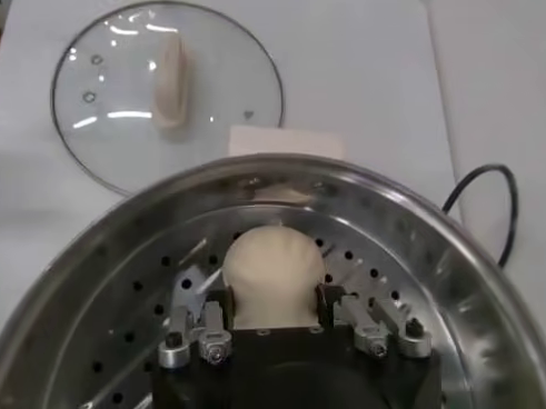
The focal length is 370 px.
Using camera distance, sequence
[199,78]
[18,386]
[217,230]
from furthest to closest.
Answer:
[199,78] > [217,230] > [18,386]

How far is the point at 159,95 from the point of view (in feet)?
1.379

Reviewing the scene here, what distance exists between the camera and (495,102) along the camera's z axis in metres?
0.492

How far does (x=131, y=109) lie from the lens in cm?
43.6

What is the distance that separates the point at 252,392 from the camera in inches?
5.02

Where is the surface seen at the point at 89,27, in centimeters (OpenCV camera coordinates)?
(-23.2, -22.3, 45.5)

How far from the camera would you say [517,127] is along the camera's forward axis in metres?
0.481

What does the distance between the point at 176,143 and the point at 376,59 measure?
29.8 centimetres

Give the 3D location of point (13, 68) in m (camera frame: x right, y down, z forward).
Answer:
(-0.323, -0.169, 0.445)

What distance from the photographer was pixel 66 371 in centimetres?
20.4

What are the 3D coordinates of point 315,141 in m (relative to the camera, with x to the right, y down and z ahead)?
(0.028, -0.042, 0.247)

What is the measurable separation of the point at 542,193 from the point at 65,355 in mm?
522

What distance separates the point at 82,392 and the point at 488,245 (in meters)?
0.424

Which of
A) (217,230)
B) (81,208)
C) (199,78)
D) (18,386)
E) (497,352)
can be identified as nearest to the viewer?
(18,386)

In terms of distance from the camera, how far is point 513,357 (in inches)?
7.89

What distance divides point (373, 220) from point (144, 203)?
14.6 cm

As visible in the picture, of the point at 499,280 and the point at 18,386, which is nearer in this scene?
the point at 18,386

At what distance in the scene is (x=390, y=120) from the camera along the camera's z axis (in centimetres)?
48.5

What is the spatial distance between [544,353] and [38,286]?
25.8cm

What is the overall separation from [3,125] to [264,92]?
12.33 inches

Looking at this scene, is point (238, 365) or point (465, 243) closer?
point (238, 365)

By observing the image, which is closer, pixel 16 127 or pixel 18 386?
pixel 18 386

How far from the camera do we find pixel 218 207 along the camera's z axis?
247 mm
